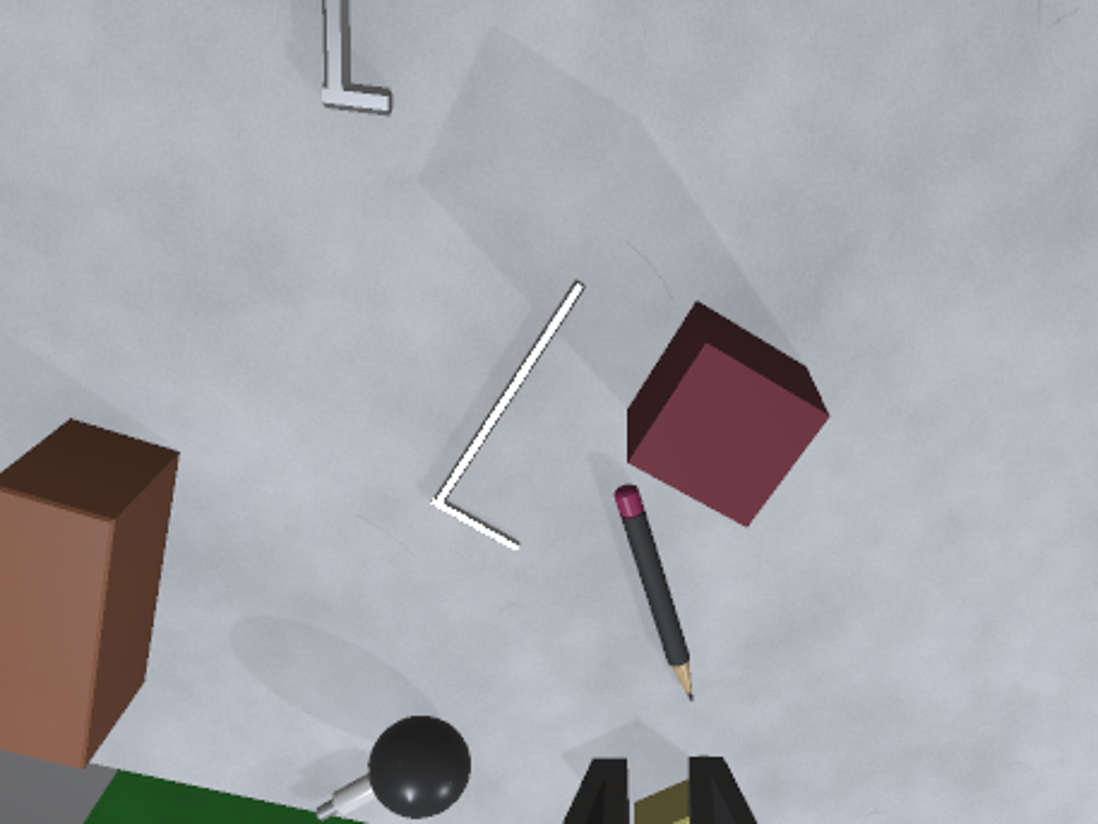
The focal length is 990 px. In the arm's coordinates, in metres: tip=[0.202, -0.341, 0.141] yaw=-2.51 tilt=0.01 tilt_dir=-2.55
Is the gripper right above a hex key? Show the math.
Hex key: at (498, 414)
Going straight down, the gripper lands at: (638, 303)
Offset right in the picture ≈ -0.044 m
Offset up in the picture ≈ -0.033 m
Picture right, in the arm's axes = (cos(yaw), sin(yaw)) = (cos(-2.51), sin(-2.51)) = (-0.807, -0.590)
Picture up, in the arm's axes = (-sin(yaw), cos(yaw)) = (0.590, -0.807)
Move = offset right × picture right + offset up × picture up = -0.044 × (-0.807, -0.590) + (-0.033) × (0.590, -0.807) = (0.016, 0.053) m
Goal = tip + move = (0.202, -0.341) + (0.016, 0.053) = (0.218, -0.288) m
Length of the move = √(0.016² + 0.053²) = 0.055 m
Lined up (within 0.02 m)? 0.055 ≥ 0.02, so no
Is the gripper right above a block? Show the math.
Block: at (724, 416)
Going straight down, the gripper lands at: (638, 303)
Offset right in the picture ≈ 0.022 m
Offset up in the picture ≈ -0.020 m
Picture right, in the arm's axes = (cos(yaw), sin(yaw)) = (cos(-2.51), sin(-2.51)) = (-0.807, -0.590)
Picture up, in the arm's axes = (-sin(yaw), cos(yaw)) = (0.590, -0.807)
Move = offset right × picture right + offset up × picture up = 0.022 × (-0.807, -0.590) + (-0.020) × (0.590, -0.807) = (-0.030, 0.003) m
Goal = tip + move = (0.202, -0.341) + (-0.030, 0.003) = (0.172, -0.338) m
Length of the move = √((-0.030)² + 0.003²) = 0.030 m
Lined up (within 0.02 m)? 0.030 ≥ 0.02, so no
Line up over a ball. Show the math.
Ball: at (419, 767)
Going straight down, the gripper lands at: (638, 303)
Offset right in the picture ≈ -0.077 m
Offset up in the picture ≈ -0.147 m
Picture right, in the arm's axes = (cos(yaw), sin(yaw)) = (cos(-2.51), sin(-2.51)) = (-0.807, -0.590)
Picture up, in the arm's axes = (-sin(yaw), cos(yaw)) = (0.590, -0.807)
Move = offset right × picture right + offset up × picture up = -0.077 × (-0.807, -0.590) + (-0.147) × (0.590, -0.807) = (-0.025, 0.164) m
Goal = tip + move = (0.202, -0.341) + (-0.025, 0.164) = (0.177, -0.177) m
Length of the move = √((-0.025)² + 0.164²) = 0.166 m
Already lined up (within 0.02 m)? 0.166 ≥ 0.02, so no
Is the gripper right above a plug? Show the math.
Plug: at (347, 798)
Going straight down, the gripper lands at: (638, 303)
Offset right in the picture ≈ -0.112 m
Offset up in the picture ≈ -0.181 m
Picture right, in the arm's axes = (cos(yaw), sin(yaw)) = (cos(-2.51), sin(-2.51)) = (-0.807, -0.590)
Picture up, in the arm's axes = (-sin(yaw), cos(yaw)) = (0.590, -0.807)
Move = offset right × picture right + offset up × picture up = -0.112 × (-0.807, -0.590) + (-0.181) × (0.590, -0.807) = (-0.016, 0.212) m
Goal = tip + move = (0.202, -0.341) + (-0.016, 0.212) = (0.186, -0.129) m
Length of the move = √((-0.016)² + 0.212²) = 0.213 m
Lined up (within 0.02 m)? 0.213 ≥ 0.02, so no
